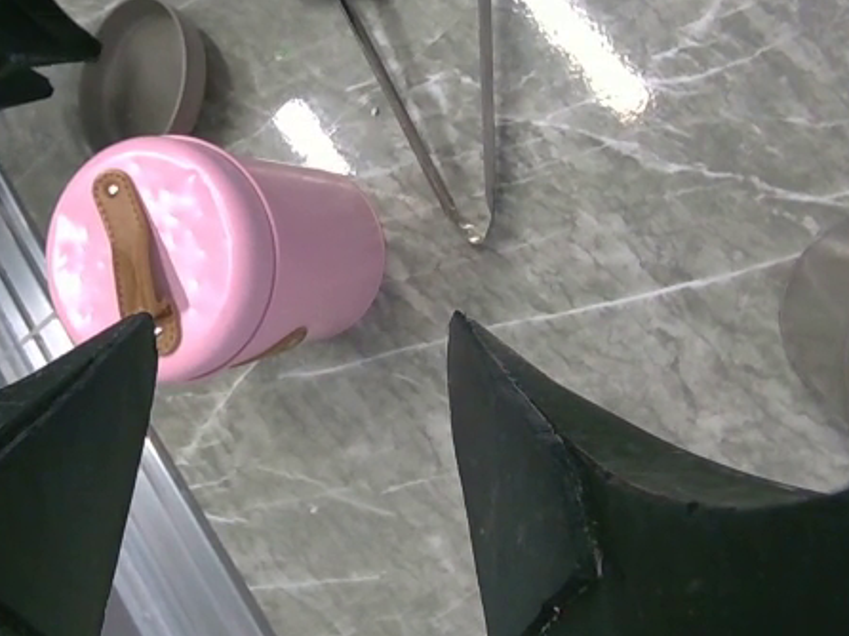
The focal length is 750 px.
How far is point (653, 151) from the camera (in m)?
0.380
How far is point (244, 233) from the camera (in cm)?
30.1
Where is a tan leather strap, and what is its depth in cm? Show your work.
Location: (122, 210)
Edges: (104, 174), (163, 355)
Span in the image = sqrt((163 - 104)^2 + (355 - 174)^2) = 190 px
Real span: about 8.1 cm
Distance from the camera = focal length * real span / span in the image = 750 * 8.1 / 190 = 32.0 cm
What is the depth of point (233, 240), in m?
0.299
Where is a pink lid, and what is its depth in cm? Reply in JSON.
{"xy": [210, 225], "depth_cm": 30.2}
